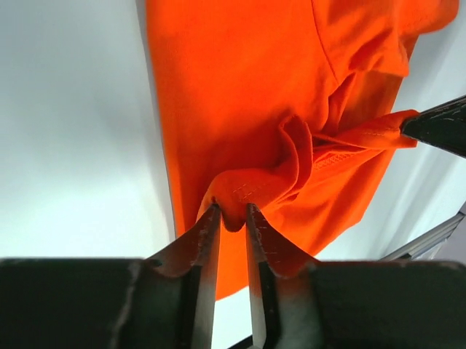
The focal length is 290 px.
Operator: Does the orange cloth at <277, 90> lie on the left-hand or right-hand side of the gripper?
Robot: Right
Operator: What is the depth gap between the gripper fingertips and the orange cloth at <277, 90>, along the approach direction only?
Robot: 8.0 centimetres
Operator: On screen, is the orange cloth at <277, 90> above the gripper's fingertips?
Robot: Yes
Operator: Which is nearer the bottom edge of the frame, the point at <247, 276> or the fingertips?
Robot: The point at <247, 276>
